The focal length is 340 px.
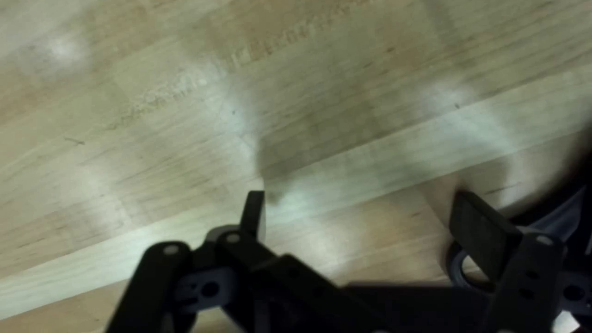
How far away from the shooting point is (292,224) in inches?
6.85

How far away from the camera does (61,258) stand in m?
0.204

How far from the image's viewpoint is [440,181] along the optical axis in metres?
0.155

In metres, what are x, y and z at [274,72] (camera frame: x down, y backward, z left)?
(-0.042, -0.150, 0.010)

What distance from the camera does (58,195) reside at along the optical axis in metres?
0.189

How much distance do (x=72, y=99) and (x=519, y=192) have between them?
0.709 feet

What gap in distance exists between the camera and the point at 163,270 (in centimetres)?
9.6

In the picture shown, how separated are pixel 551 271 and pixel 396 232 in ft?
0.255

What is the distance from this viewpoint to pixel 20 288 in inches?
8.55

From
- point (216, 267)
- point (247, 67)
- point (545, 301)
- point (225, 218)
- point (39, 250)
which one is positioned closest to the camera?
point (545, 301)

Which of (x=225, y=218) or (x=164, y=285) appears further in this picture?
(x=225, y=218)

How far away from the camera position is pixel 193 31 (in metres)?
0.150

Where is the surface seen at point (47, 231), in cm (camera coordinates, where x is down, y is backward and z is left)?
(3.7, -19.9, 14.6)

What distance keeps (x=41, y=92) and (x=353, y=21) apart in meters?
0.156

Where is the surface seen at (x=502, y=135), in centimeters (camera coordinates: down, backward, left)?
(-1.3, -14.5, -8.8)

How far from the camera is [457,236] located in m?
0.154

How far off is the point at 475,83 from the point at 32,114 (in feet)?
0.697

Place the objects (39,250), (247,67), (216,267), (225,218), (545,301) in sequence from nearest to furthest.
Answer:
1. (545,301)
2. (216,267)
3. (247,67)
4. (225,218)
5. (39,250)

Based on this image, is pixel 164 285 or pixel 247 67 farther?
pixel 247 67

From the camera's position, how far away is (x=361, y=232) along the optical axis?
0.557 feet

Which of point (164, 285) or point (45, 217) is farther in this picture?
point (45, 217)

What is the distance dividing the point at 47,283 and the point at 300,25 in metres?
0.217

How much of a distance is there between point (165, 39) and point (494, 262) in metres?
0.164
